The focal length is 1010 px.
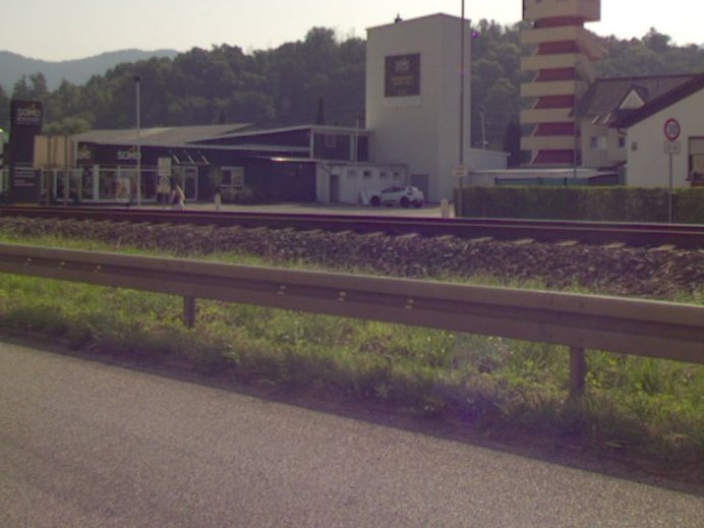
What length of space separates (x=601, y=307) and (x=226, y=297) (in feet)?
11.0

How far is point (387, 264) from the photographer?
12369 millimetres

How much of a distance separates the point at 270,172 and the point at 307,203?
13.2 ft

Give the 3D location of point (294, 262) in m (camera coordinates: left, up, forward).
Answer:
(0.73, 0.03, 13.43)

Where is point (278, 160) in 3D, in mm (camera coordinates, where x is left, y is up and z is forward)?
(5510, 7698, 76891)

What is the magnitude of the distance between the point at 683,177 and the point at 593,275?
24.5 metres

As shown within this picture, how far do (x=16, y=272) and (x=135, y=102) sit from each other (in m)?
39.6

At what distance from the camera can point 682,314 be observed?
8.61 metres

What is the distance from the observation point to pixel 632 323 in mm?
8582

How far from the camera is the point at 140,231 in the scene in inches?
722

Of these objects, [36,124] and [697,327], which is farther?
[36,124]

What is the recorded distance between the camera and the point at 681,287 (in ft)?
31.4

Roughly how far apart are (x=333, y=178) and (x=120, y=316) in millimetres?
65046

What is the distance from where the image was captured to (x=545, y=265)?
430 inches

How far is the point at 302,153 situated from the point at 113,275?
7052 cm

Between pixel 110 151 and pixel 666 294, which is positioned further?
pixel 110 151

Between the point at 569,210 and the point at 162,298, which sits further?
the point at 569,210

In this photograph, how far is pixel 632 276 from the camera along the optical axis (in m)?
10.1

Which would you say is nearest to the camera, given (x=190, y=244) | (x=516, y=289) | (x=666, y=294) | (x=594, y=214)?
(x=666, y=294)

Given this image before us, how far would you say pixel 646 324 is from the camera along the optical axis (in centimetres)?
858

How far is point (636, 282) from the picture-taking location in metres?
9.99

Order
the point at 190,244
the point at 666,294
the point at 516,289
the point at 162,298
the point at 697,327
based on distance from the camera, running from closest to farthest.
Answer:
the point at 697,327, the point at 162,298, the point at 666,294, the point at 516,289, the point at 190,244

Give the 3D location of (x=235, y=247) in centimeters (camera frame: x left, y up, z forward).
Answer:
(163, 24, 1466)
